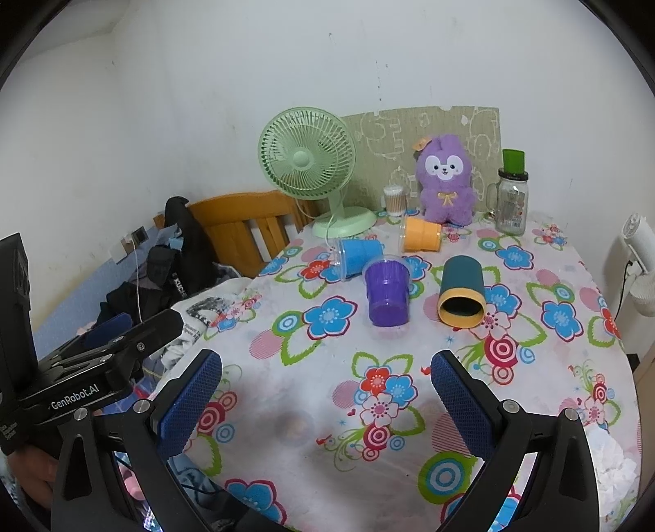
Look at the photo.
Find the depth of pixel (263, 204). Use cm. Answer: 81.7 cm
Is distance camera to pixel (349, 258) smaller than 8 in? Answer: no
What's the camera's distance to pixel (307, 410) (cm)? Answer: 26.6 cm
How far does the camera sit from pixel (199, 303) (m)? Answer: 0.678 m
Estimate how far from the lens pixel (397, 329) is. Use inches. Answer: 13.3 in
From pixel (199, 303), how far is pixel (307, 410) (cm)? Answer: 54.8 cm
